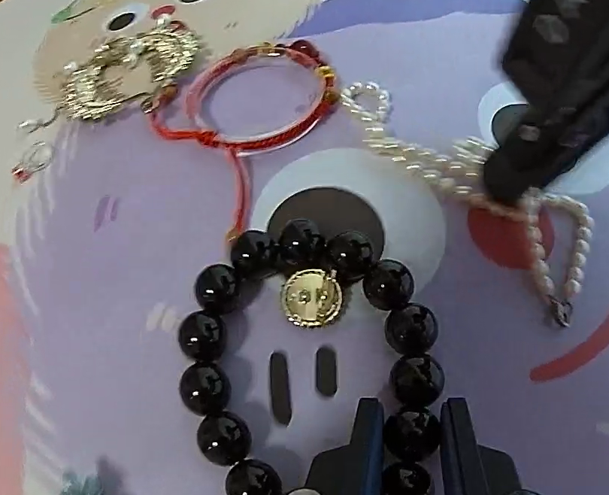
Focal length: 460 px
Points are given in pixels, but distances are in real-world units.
Pixel (7, 338) lies at a distance from pixel (512, 450) of about 18cm.
From the lens, pixel (512, 450) is about 12cm away.
The Euclidean distance from pixel (251, 320) to pixel (271, 262) measures 2cm.
The actual distance between pixel (424, 409) and pixel (398, 270) is close to 4cm.
